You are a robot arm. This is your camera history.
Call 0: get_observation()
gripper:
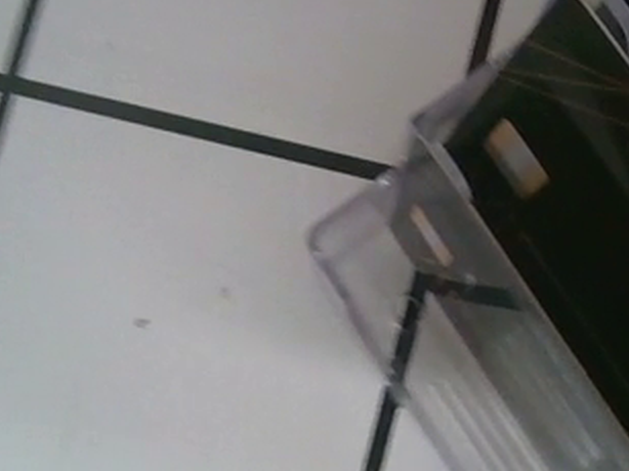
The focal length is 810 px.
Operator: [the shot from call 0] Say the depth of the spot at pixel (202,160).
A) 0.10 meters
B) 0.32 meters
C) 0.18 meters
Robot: C
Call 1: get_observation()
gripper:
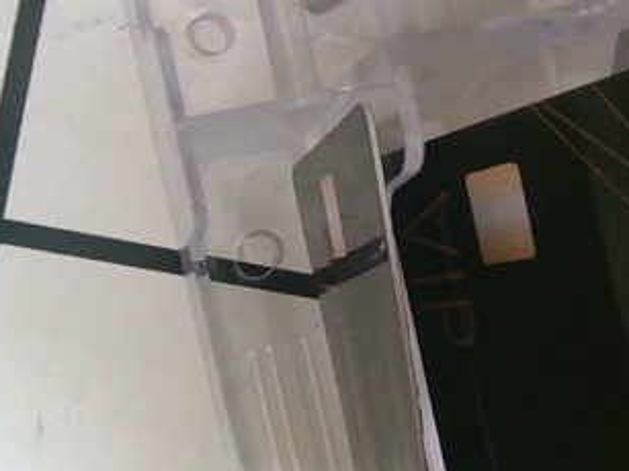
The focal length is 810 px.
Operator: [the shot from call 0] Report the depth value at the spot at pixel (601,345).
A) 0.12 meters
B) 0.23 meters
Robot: A
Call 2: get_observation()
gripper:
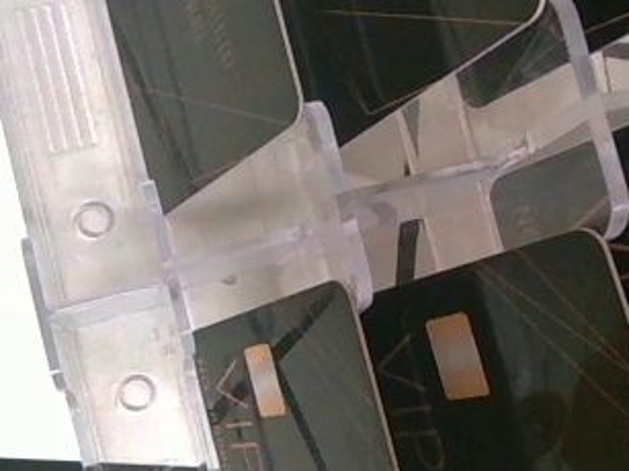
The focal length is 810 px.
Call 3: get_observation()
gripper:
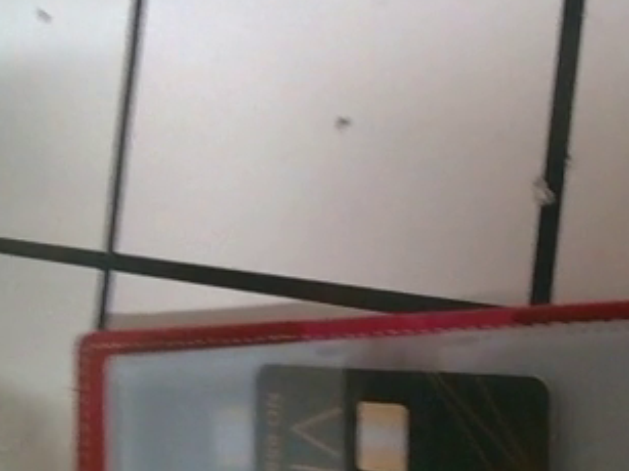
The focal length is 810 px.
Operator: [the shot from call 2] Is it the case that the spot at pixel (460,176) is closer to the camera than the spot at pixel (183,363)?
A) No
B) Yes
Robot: B
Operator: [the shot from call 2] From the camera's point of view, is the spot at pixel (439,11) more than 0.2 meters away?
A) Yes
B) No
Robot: B
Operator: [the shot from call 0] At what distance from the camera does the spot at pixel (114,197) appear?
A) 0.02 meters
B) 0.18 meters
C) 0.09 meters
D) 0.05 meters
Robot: B
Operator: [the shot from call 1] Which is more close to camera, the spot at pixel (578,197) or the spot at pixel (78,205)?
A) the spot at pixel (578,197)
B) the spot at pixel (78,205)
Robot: A
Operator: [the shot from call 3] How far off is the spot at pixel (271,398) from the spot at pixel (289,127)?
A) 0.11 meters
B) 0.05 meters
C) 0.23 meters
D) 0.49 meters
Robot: B
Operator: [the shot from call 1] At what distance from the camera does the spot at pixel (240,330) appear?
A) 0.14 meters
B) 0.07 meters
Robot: A
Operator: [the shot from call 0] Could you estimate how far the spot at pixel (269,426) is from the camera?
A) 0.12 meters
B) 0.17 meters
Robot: B
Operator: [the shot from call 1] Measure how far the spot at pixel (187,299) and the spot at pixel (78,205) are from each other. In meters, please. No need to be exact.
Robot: 0.02 meters
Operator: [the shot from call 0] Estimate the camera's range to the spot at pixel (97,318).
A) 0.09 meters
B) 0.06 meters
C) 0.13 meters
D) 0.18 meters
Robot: D
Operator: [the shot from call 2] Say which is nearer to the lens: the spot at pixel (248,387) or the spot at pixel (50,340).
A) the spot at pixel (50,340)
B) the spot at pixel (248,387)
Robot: B
